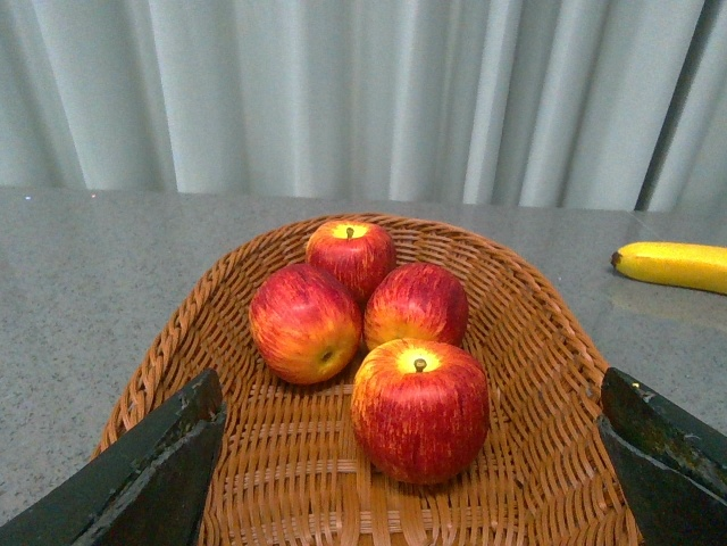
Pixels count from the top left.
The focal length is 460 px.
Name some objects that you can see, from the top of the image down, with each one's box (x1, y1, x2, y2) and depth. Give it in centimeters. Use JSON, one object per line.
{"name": "white curtain", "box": [0, 0, 727, 210], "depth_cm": 58.4}
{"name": "brown wicker basket", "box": [94, 214, 638, 546], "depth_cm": 24.0}
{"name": "red apple", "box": [306, 221, 396, 305], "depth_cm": 31.8}
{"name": "yellow banana", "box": [611, 241, 727, 295], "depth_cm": 42.4}
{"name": "red apple", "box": [364, 263, 468, 349], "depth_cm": 26.6}
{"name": "red apple", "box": [249, 264, 362, 384], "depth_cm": 26.2}
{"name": "red apple", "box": [351, 339, 490, 485], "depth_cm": 19.9}

